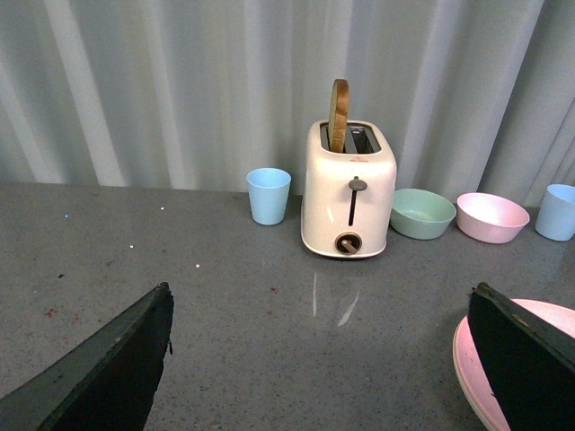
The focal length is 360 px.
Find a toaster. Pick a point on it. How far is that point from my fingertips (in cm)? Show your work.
Where the fingertips would meet: pixel (318, 296), depth ≈ 10.2 cm
Toaster: pixel (350, 184), depth ≈ 47.4 cm
Forward = object depth − fingertip depth = 47.4 − 10.2 = 37.2 cm
Right of the fingertips ≈ 7.5 cm
Down from the fingertips ≈ -6.9 cm
Straight-line distance = √(forward² + right² + down²) = √(37.2² + 7.5² + (-6.9)²) = 38.6 cm
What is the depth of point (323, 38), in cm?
60.9
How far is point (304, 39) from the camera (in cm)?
62.8
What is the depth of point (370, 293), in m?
0.513
